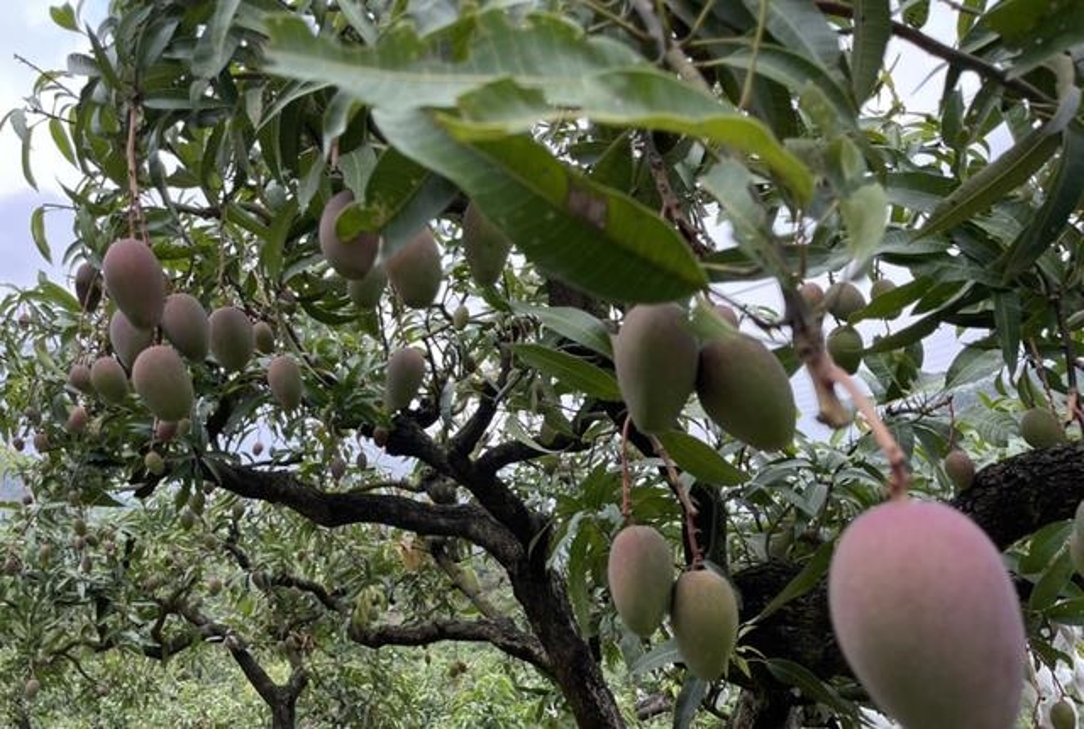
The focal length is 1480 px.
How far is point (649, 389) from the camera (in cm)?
115.0
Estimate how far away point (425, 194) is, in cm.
116.9
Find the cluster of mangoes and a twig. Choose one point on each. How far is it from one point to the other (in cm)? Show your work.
Cluster of mangoes: at (676, 597), depth ~ 144.3 cm
Twig: at (685, 504), depth ~ 145.6 cm
Offset across the image ~ 9.0 cm
Depth offset = 145.6 - 144.3 = 1.3 cm
Straight-line distance = sqrt(offset across the image**2 + depth offset**2) = sqrt(9.0**2 + 1.3**2) = 9.1 cm
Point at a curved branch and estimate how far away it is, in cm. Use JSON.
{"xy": [368, 509], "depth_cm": 345.0}
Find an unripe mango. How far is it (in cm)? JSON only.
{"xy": [654, 365], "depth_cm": 114.2}
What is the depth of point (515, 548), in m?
3.451
